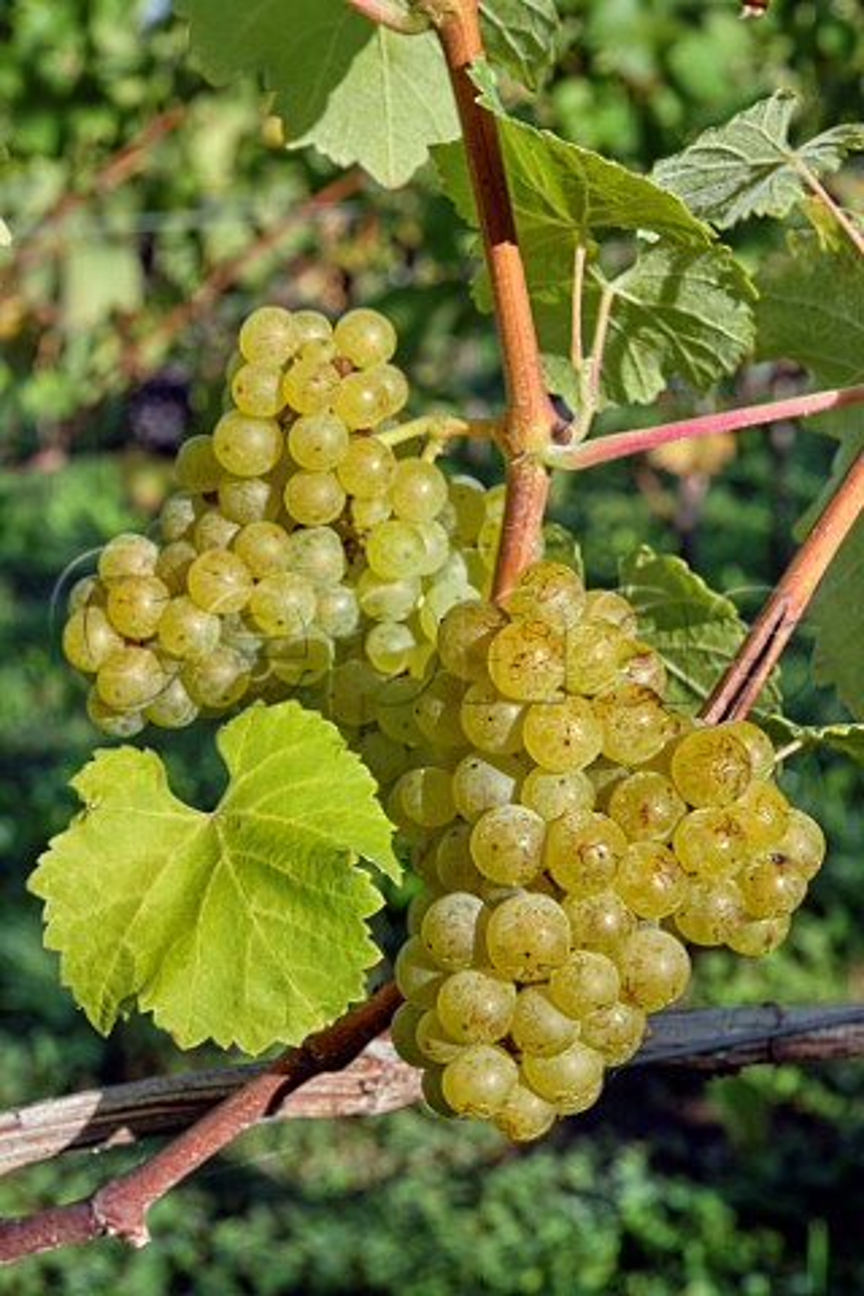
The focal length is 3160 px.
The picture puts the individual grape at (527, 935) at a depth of 50.5 centimeters.
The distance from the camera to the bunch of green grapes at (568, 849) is 50.5 centimeters.
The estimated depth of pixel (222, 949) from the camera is 53.9 centimeters.
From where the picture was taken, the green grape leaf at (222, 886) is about 54.3 centimeters away.
